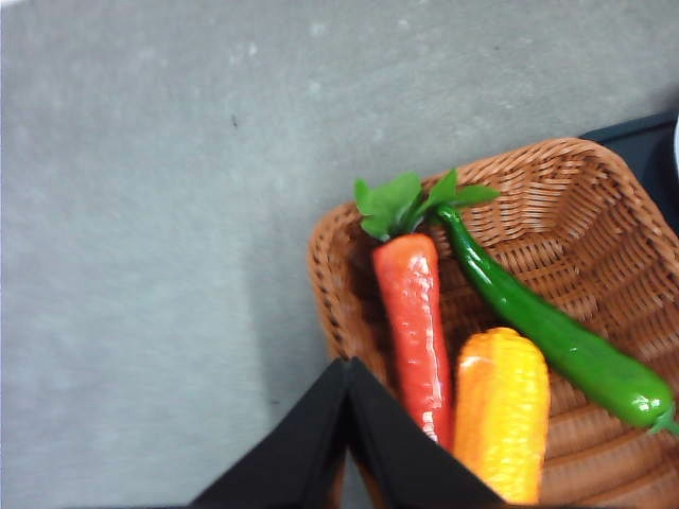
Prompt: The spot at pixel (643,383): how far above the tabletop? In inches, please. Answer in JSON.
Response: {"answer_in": 1.9}

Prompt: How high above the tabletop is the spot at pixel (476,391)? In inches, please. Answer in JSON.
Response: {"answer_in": 2.2}

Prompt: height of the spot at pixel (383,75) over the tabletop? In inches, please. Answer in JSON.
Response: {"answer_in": 0.0}

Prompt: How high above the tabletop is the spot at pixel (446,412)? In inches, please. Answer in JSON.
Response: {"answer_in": 1.6}

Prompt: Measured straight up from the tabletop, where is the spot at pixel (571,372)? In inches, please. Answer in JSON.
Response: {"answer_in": 1.4}

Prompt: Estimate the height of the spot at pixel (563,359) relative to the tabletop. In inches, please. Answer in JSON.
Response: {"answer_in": 1.5}

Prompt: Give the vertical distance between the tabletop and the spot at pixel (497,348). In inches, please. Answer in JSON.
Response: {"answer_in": 2.4}

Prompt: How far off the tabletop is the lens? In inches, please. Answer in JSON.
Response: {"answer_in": 12.7}

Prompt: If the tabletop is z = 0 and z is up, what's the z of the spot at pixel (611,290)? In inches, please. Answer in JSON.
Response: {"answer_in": 1.0}

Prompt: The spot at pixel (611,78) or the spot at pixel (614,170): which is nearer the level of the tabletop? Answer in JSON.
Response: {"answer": "spot at pixel (611,78)"}

